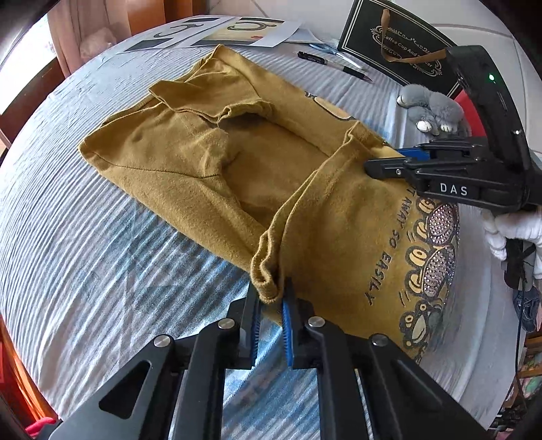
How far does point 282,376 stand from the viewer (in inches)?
4.59

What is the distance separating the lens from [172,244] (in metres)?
0.14

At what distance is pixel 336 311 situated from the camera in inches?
5.17

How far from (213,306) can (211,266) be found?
0.03 meters

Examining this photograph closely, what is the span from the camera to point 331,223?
144 millimetres

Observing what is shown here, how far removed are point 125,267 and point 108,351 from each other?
6.8 centimetres

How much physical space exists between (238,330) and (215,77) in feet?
0.87

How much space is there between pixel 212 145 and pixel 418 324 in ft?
0.74

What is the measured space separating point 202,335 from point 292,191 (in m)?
0.12

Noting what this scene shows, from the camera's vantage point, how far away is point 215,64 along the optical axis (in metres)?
0.22

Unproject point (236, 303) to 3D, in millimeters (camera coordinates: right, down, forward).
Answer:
(-15, 35, 96)

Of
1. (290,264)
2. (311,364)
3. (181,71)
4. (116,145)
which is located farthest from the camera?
(181,71)

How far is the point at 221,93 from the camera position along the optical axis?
0.641ft

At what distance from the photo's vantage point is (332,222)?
144 mm

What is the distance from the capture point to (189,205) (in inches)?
5.47

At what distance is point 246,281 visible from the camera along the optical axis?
13.7 cm

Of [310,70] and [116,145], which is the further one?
[310,70]

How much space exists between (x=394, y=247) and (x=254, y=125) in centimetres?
16.7

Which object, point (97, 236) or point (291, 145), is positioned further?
point (291, 145)

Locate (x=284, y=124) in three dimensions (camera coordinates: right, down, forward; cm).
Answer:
(1.7, -10.6, 18.8)

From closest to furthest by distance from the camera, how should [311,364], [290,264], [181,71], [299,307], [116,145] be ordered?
[311,364], [299,307], [290,264], [116,145], [181,71]

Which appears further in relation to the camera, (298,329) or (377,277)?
(377,277)

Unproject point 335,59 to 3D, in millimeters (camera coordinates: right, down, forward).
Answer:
(132, -332, 286)
